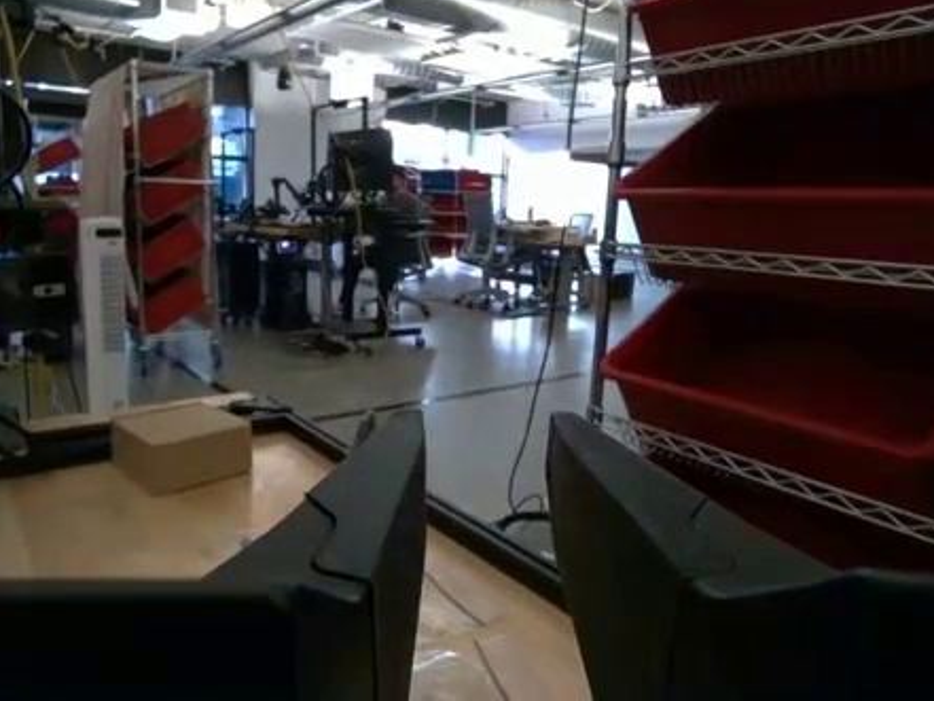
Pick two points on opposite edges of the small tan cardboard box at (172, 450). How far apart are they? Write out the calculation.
Physical span: about 14.0 cm
Edges: (113, 460), (251, 437)
Span in pixels = sqrt((251 - 113)^2 + (460 - 437)^2) = 140 px
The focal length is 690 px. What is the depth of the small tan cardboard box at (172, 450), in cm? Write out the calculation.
Distance = focal length * physical span / span in pixels = 690 * 14.0 / 140 = 69.0 cm
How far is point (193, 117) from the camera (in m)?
4.406
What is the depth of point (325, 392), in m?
3.894
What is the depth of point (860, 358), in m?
1.154
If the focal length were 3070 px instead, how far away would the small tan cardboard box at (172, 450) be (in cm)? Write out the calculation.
Distance = focal length * physical span / span in pixels = 3070 * 14.0 / 140 = 307.0 cm
